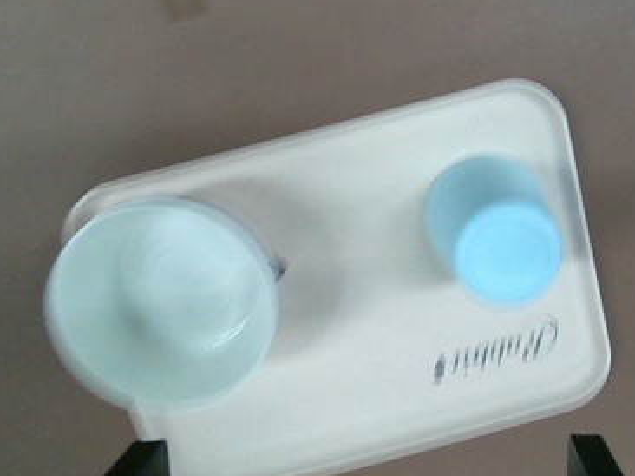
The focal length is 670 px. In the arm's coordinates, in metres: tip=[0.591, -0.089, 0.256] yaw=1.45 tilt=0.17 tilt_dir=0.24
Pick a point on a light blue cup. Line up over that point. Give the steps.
Light blue cup: at (491, 226)
Going straight down, the gripper lands at: (371, 193)
Offset right in the picture ≈ 0.059 m
Offset up in the picture ≈ 0.003 m
Picture right, in the arm's axes = (cos(yaw), sin(yaw)) = (cos(1.45), sin(1.45)) = (0.121, 0.993)
Picture up, in the arm's axes = (-sin(yaw), cos(yaw)) = (-0.993, 0.121)
Move = offset right * picture right + offset up * picture up = 0.059 * (0.121, 0.993) + 0.003 * (-0.993, 0.121) = (0.004, 0.059) m
Target = tip + move = (0.591, -0.089) + (0.004, 0.059) = (0.595, -0.030) m
Length of the move = sqrt(0.004^2 + 0.059^2) = 0.059 m
Lined up to begin with (within 0.02 m)? 0.059 >= 0.02, so no
